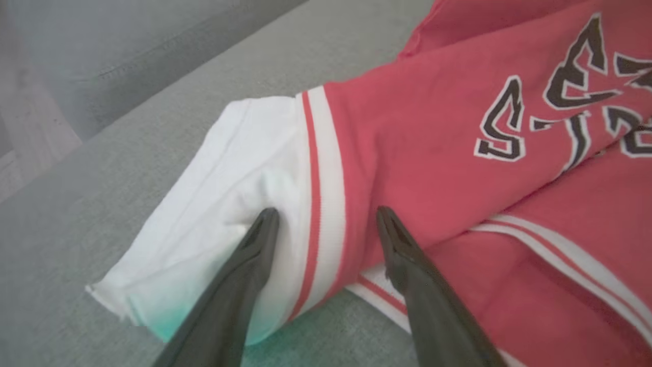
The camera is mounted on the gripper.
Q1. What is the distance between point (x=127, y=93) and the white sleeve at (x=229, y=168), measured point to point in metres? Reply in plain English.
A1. Roughly 0.287 m in a straight line.

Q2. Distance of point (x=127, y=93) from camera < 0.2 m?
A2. no

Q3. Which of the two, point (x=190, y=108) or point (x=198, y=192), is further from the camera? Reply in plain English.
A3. Point (x=190, y=108) is further away.

